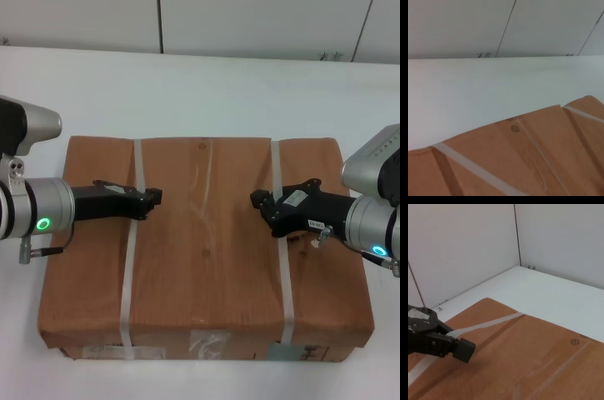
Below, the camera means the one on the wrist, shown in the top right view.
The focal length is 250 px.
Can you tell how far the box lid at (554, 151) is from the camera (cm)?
roughly 42.7 cm

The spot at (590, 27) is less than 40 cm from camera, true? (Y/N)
N

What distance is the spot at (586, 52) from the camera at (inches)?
roughly 38.5 in

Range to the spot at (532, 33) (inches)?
roughly 29.6 in

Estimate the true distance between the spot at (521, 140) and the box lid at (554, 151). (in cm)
roughly 6.1 cm

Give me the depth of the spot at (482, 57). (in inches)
roughly 28.1 in

